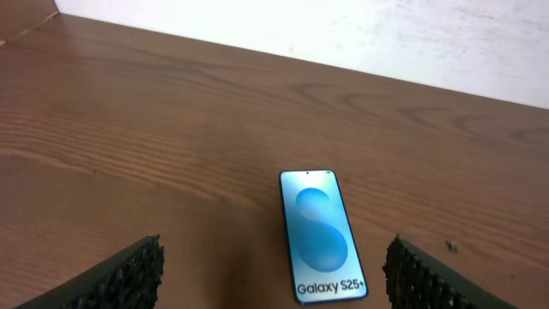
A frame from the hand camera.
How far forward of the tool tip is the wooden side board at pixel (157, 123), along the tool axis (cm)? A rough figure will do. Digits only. 31
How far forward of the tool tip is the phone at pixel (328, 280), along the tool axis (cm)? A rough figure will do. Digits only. 12
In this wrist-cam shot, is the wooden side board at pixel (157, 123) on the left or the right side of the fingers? left
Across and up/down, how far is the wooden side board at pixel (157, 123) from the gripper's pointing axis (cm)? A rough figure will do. left: 17, down: 6
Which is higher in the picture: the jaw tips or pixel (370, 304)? the jaw tips
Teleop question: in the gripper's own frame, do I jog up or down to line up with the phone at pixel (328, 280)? down
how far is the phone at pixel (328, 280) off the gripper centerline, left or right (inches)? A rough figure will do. right: 2
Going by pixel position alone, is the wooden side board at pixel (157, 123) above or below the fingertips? above
